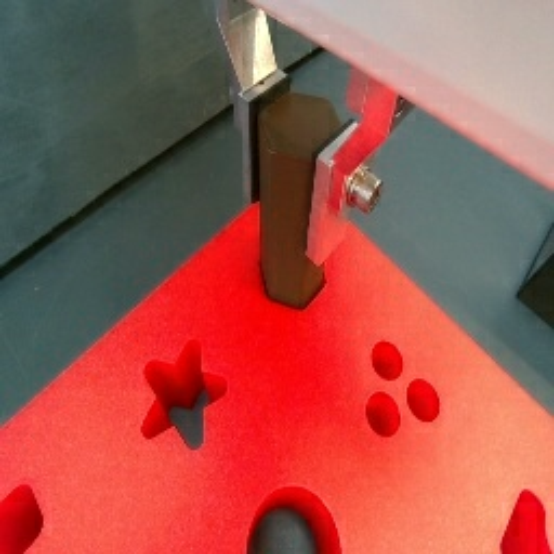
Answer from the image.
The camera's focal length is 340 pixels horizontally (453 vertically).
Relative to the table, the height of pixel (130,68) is 4.7cm.
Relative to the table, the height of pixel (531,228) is 0.0cm.
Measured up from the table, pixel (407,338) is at 5.0cm.
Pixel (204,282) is 4.8cm above the table.
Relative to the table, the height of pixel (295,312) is 5.0cm.
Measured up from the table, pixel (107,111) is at 3.6cm.
